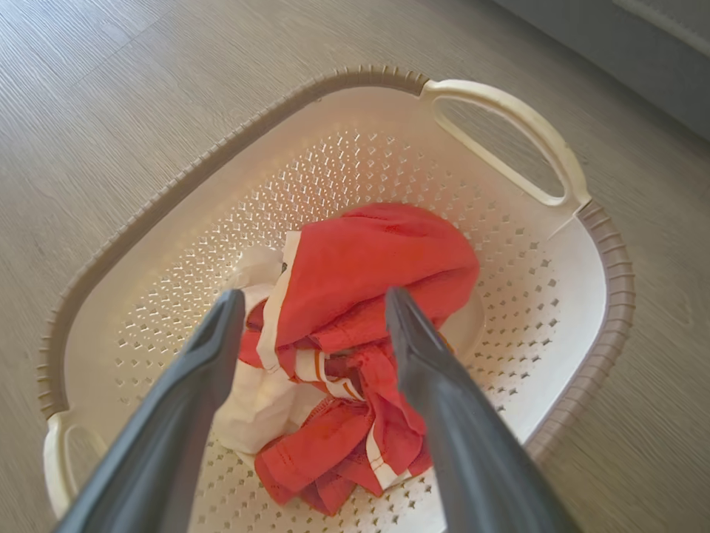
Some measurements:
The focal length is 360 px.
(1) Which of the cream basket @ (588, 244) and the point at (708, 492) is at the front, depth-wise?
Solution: The cream basket @ (588, 244)
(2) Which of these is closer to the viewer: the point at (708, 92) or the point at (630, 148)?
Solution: The point at (708, 92)
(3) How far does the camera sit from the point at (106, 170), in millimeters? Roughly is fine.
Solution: ~384 millimeters
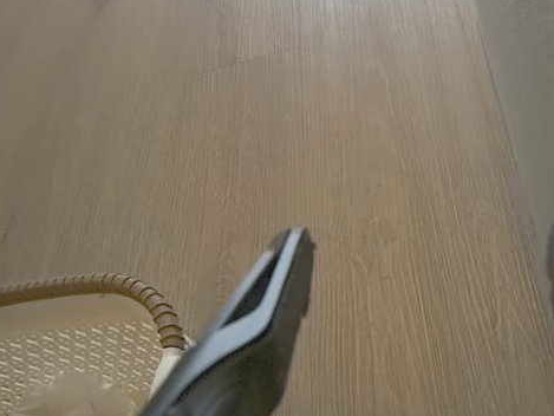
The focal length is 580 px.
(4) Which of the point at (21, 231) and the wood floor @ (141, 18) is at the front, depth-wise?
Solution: The point at (21, 231)
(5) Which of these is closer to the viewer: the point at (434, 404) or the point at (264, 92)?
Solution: The point at (434, 404)
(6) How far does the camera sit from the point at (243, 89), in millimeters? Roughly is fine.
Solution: ~635 millimeters
